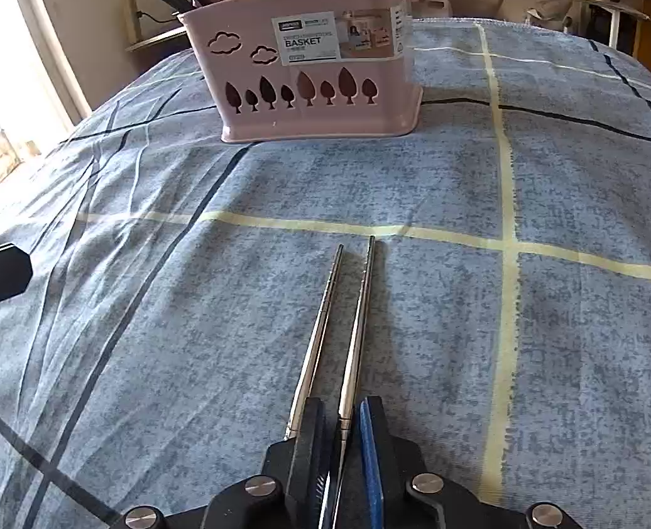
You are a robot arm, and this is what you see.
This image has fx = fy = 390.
Tell me the distance between the camera and the spot at 416,299. Report lengths in millimetres. No need to be exact. 147 millimeters
Tell me the distance between the camera and the spot at 158,118. Report lengths in millimetres. No need to be exact. 358 millimeters
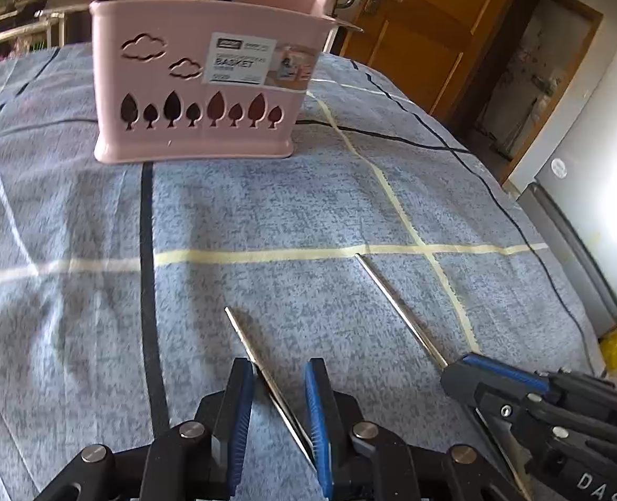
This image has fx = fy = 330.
Tell me the distance between the camera and the spot at 381,256. Report lengths in millimetres. No need to be exact. 190 millimeters
Tell me the distance between the camera and the spot at 403,372. Report lengths in millimetres. No need to be exact. 143 millimeters
